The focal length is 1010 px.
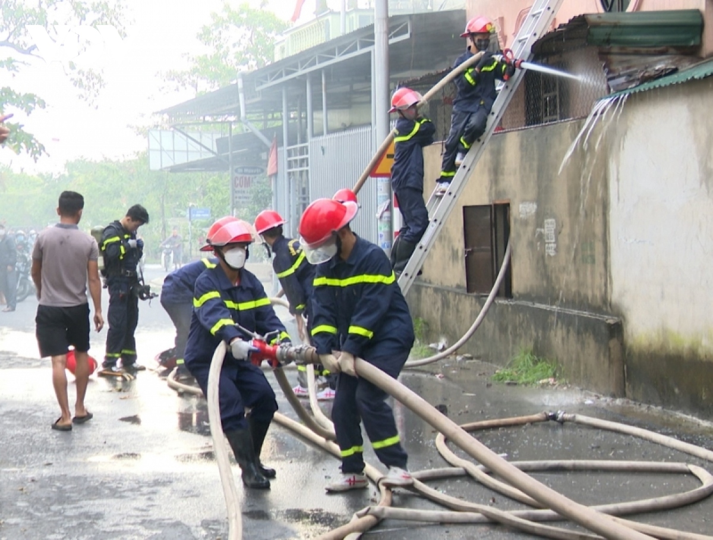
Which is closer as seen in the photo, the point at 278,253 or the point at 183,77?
the point at 278,253

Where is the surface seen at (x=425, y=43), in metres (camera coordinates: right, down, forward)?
(1.12, -3.68, 16.41)

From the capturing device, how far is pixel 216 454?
5.13 meters

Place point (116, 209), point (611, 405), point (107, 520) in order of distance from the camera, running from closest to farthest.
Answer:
point (107, 520) → point (611, 405) → point (116, 209)

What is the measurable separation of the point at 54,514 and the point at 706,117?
515cm

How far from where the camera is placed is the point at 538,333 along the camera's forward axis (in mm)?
9711

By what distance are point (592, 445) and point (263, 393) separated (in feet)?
7.48

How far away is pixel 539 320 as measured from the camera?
9672 millimetres

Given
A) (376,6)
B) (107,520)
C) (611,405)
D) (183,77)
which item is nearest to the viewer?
(107,520)

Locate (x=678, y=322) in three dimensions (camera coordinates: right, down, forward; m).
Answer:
(2.42, 0.39, 7.59)

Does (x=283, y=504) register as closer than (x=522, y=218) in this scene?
Yes

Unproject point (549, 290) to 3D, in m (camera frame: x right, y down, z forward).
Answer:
(1.87, 0.20, 9.78)

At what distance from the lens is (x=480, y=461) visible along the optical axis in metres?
4.46

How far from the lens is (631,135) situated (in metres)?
8.30

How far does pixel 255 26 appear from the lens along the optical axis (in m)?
48.7

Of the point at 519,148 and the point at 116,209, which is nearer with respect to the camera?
the point at 519,148

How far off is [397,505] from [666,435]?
2.37 meters

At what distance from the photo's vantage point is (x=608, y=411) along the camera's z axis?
790cm

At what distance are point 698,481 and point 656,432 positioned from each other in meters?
1.29

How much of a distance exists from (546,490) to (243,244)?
2.61m

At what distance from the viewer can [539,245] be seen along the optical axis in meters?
9.97

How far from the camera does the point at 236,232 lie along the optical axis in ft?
20.0

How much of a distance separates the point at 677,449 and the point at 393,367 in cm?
200
